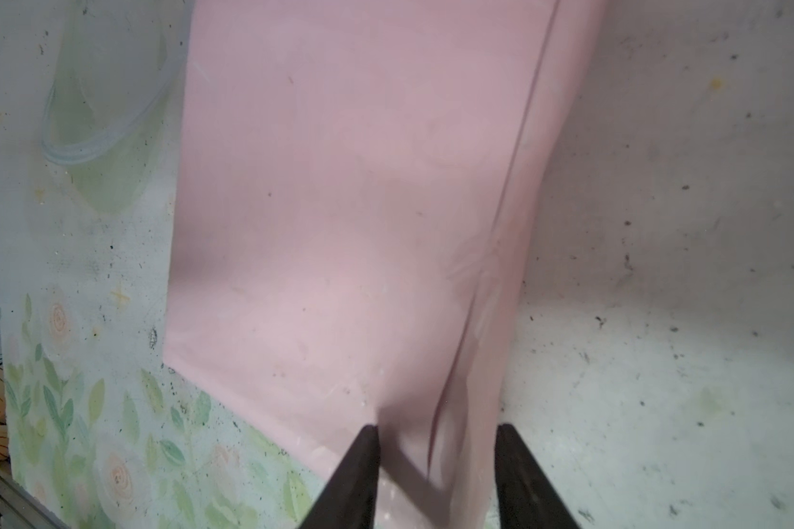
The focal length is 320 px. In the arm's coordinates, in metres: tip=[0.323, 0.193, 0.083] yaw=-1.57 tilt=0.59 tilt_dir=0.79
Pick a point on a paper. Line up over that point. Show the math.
Paper: at (365, 68)
Where the gripper would land: (434, 443)
Gap right in the picture ≈ -0.018 m
Gap up in the picture ≈ 0.100 m
Picture right, in the arm's axes = (cos(yaw), sin(yaw)) = (cos(-1.57), sin(-1.57)) = (0.001, -1.000)
Picture up, in the arm's axes = (-sin(yaw), cos(yaw)) = (1.000, 0.001)
Move = gap right × picture right + gap up × picture up = -0.018 × (0.001, -1.000) + 0.100 × (1.000, 0.001) = (0.100, 0.018) m
Goal = tip + move = (0.323, 0.193) + (0.100, 0.018) = (0.423, 0.211) m
Length of the move = √(0.100² + 0.018²) = 0.102 m
Lined up to begin with (within 0.02 m)? 0.102 ≥ 0.02, so no
